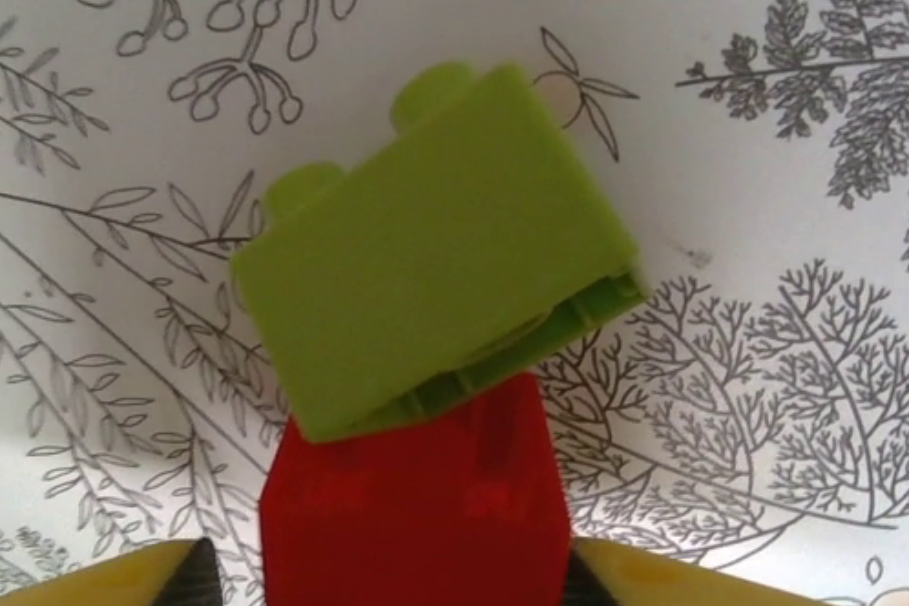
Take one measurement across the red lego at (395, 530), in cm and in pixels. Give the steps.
Real span ≈ 3.2 cm
Edges: (261, 542), (568, 515)
Span in the image = √((568 - 261)² + (542 - 515)²) = 308 px
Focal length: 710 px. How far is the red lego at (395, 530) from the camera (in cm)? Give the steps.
Distance = focal length × real span / span in the image = 710 × 3.2 / 308 = 7.4 cm
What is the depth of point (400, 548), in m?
0.072
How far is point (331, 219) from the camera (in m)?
0.062
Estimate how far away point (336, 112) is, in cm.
8.6
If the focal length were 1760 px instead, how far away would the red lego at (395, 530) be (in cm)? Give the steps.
Distance = focal length × real span / span in the image = 1760 × 3.2 / 308 = 18.3 cm
